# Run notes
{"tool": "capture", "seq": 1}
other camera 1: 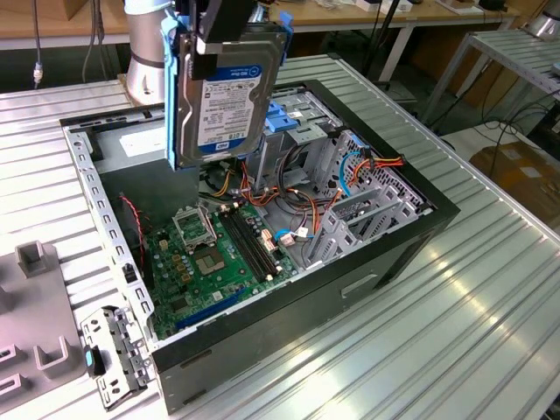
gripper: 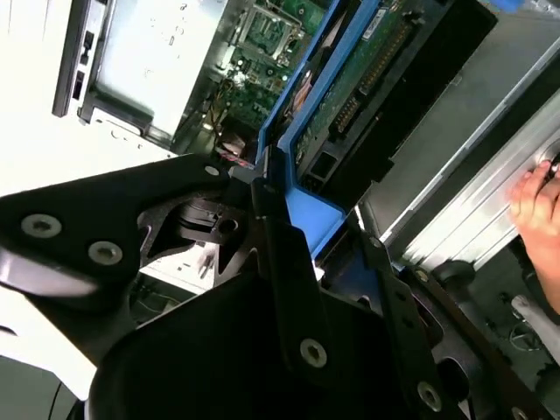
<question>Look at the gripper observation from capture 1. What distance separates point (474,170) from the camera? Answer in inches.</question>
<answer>Roughly 12.3 in</answer>
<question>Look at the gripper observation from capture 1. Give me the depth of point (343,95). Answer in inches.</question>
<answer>Roughly 5.1 in</answer>
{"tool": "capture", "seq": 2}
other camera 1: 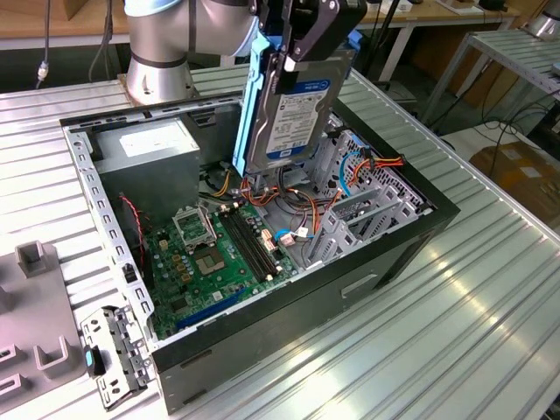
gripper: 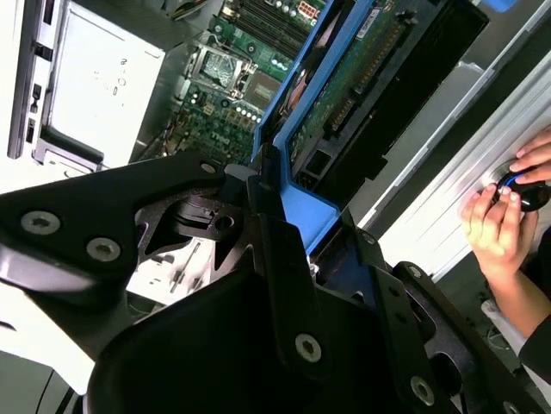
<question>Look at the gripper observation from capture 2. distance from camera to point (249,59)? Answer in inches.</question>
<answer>Roughly 16.0 in</answer>
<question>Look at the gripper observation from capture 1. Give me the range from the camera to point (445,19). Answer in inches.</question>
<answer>Roughly 4.0 in</answer>
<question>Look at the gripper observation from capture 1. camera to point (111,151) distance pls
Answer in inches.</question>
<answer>Roughly 13.2 in</answer>
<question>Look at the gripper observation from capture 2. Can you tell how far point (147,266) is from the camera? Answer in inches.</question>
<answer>Roughly 23.6 in</answer>
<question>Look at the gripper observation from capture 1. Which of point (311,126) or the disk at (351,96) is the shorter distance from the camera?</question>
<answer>The disk at (351,96)</answer>
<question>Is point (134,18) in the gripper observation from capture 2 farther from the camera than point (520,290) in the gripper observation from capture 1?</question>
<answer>No</answer>
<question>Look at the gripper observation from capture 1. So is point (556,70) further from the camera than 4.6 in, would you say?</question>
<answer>Yes</answer>
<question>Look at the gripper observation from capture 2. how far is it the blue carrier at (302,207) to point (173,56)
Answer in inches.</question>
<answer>Roughly 9.9 in</answer>
